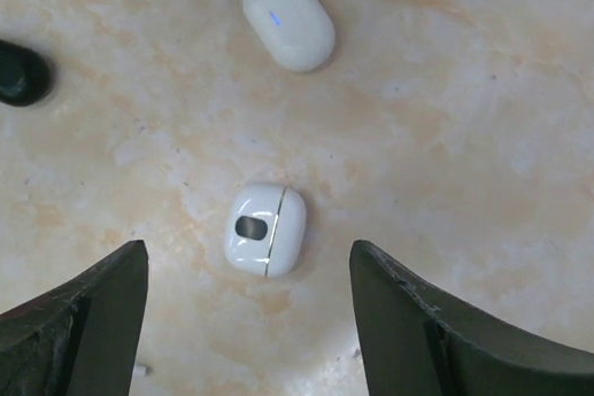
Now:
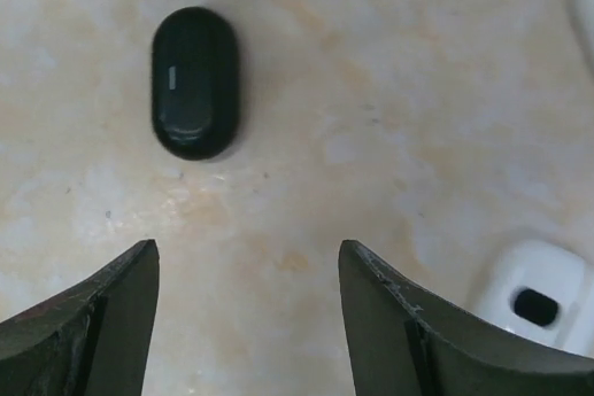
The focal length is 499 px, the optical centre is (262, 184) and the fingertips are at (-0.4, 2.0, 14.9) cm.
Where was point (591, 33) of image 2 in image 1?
[258, 32]
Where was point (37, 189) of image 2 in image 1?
out of view
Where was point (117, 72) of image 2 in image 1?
out of view
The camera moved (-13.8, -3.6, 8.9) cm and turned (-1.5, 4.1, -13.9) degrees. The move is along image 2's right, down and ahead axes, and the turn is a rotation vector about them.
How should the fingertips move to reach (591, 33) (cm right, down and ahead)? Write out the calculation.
In image 1: (258, 32)
Lens distortion: small
Without the rotation = (258, 32) rotated by (1.5, -4.1, 13.9) degrees = (261, 17)
Shift in x = 261 − 591 = -330 px
Pixels from centre = 261 − 262 = -1 px
Depth = (focal length × move right − pixels from centre × move ahead) ÷ shift = (499 × (-13.8) − (-1) × 8.9) ÷ (-330) = (-6886.2 − (-8.9)) ÷ (-330) = -6877.3 ÷ (-330) = 20.8 cm
Right of the camera ≈ 13.9 cm
Down from the camera ≈ -6.4 cm
From the fingertips = (right, down, depth) − fingertips = (13.9, -6.4, 20.8) − (-0.4, 2.0, 14.9) = (14.3, -8.4, 5.9) cm
Between the fingers? no
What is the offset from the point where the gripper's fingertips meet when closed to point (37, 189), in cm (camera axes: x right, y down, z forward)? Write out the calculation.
In image 1: out of view, so can't triangulate
Depth ≈ 23.7 cm
Right of the camera = (x − centre x) × depth ÷ focal length = (37 − 262) × 23.7 ÷ 499 = -10.7 cm
Down from the camera = (y − centre y) × depth ÷ focal length = (189 − 184) × 23.7 ÷ 499 = 0.2 cm
From the fingertips = (right, down, depth) − fingertips = (-10.7, 0.2, 23.7) − (-0.4, 2.0, 14.9) = (-10.3, -1.8, 8.8) cm
Between the fingers? no
